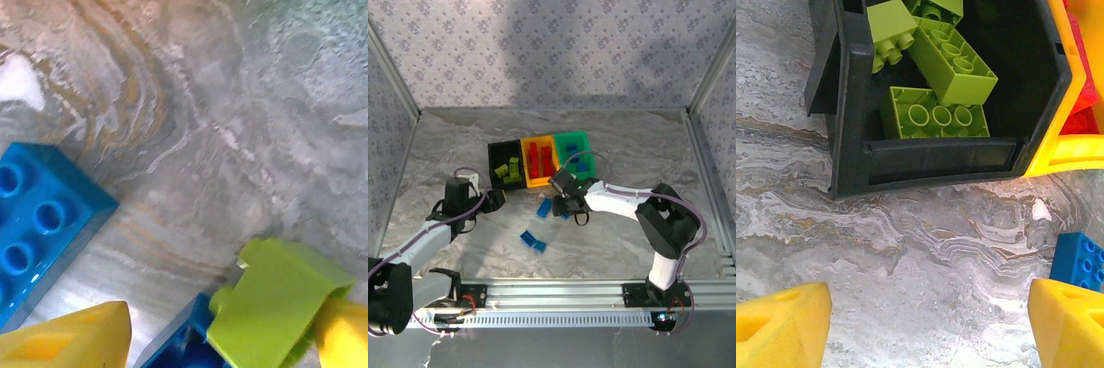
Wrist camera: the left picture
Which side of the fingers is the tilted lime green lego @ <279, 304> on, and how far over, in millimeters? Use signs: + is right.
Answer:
14
